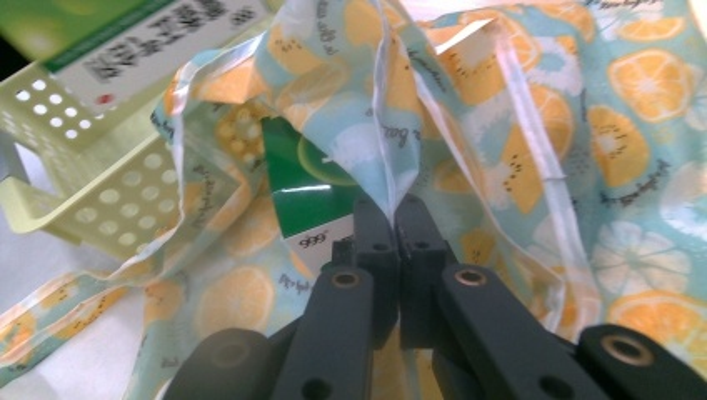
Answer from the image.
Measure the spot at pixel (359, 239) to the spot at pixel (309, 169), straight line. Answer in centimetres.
~6.6 cm.
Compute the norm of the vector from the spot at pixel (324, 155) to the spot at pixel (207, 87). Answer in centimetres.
~7.4 cm.
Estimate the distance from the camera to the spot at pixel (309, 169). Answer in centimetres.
~14.5 cm.
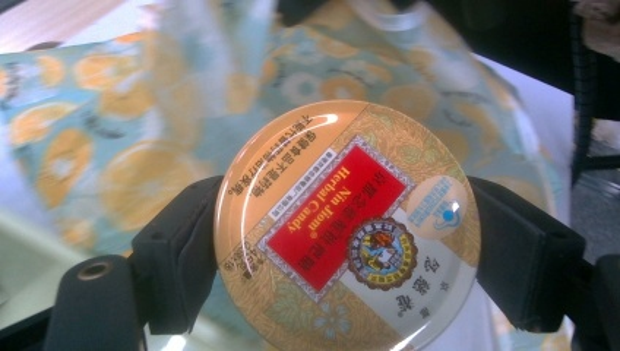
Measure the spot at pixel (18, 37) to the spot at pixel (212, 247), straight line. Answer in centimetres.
~40.7 cm.
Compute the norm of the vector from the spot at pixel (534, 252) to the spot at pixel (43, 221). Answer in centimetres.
~27.7 cm.
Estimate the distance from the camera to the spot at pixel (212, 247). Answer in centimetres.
~7.8 cm.
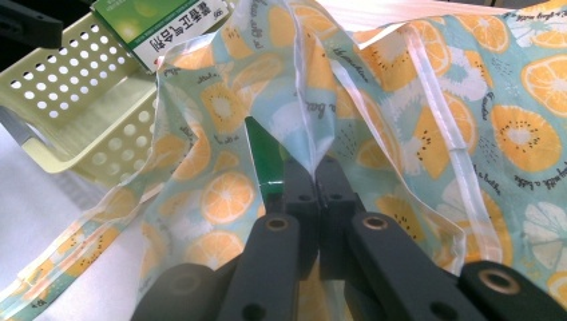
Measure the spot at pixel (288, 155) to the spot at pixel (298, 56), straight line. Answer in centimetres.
~3.8 cm.
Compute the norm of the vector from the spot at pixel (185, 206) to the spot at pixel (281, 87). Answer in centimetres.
~15.3 cm.
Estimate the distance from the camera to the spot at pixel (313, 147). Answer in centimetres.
~10.2 cm.
